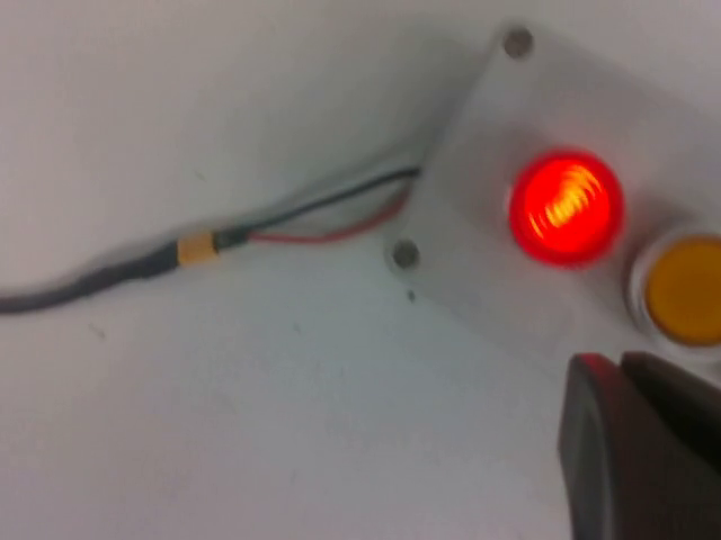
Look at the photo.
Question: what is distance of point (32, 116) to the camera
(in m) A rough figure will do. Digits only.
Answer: 0.29

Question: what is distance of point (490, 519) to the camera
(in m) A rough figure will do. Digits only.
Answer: 0.25

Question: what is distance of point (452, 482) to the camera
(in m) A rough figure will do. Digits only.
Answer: 0.25

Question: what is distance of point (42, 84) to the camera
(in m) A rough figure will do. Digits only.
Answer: 0.29

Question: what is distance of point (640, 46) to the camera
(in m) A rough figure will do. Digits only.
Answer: 0.23

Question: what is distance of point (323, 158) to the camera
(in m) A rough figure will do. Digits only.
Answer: 0.26

